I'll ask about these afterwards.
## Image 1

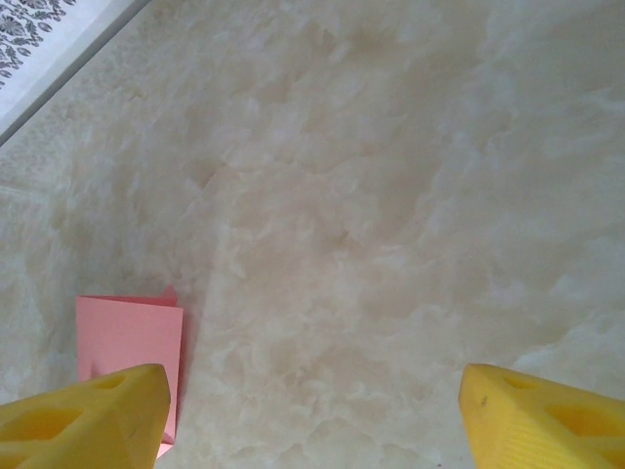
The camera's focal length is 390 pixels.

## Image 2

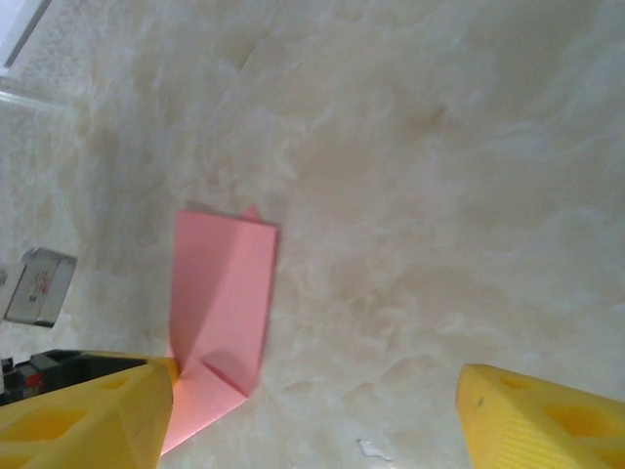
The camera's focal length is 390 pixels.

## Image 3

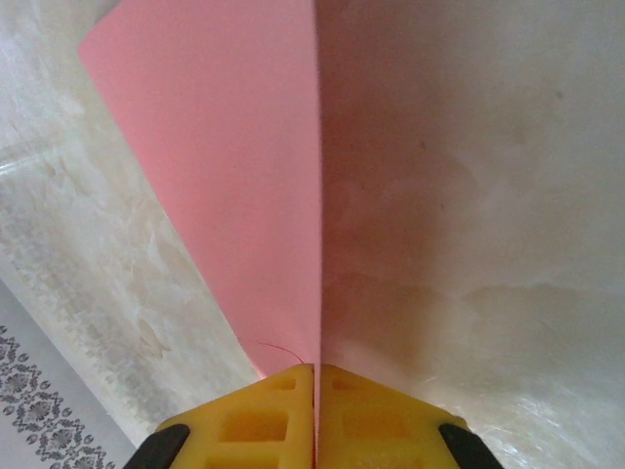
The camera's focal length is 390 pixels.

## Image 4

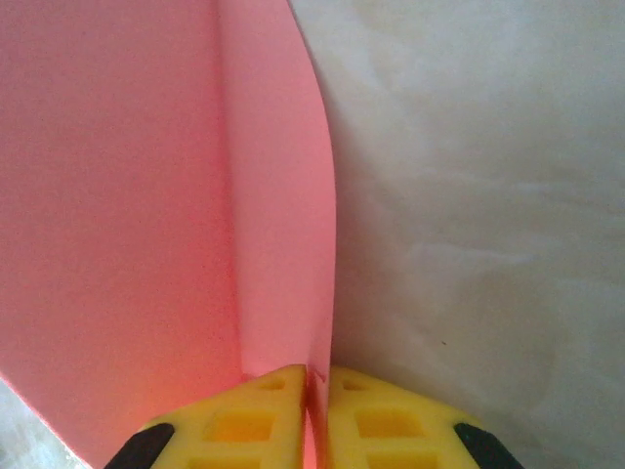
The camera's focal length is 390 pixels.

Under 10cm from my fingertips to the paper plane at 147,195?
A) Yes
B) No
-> A)
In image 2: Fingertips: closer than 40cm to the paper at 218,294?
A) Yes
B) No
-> A)
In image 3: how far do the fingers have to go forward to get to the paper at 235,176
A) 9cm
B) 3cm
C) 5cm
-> B)
